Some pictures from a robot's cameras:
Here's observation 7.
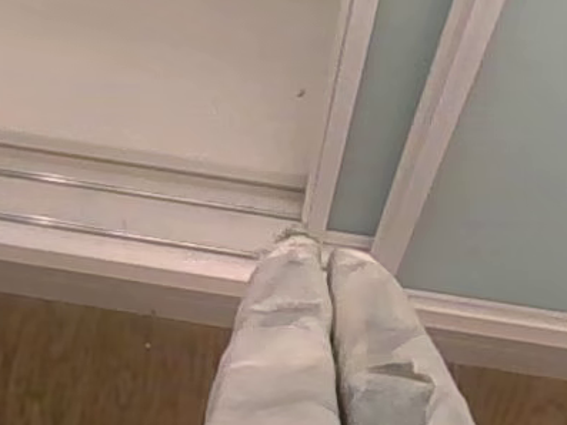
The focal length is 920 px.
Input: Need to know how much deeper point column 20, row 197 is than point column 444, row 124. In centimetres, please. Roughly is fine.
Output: 20 centimetres more distance.
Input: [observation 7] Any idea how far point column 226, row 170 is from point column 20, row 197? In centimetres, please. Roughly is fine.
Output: Around 17 centimetres, point to point.
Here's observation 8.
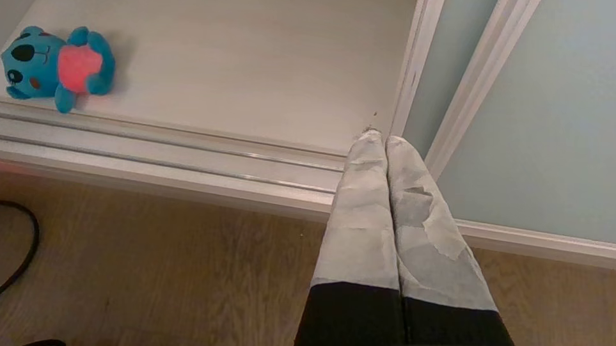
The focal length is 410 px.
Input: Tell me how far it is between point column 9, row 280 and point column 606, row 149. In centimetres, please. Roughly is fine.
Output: About 87 centimetres, straight-line.
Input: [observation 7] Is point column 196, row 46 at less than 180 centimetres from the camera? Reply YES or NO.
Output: YES
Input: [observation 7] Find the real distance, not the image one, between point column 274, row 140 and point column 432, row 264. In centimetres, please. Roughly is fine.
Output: Just about 18 centimetres.
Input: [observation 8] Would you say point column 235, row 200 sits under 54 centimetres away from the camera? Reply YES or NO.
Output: NO
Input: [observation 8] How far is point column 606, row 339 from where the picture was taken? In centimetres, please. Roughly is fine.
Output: 63 centimetres from the camera.
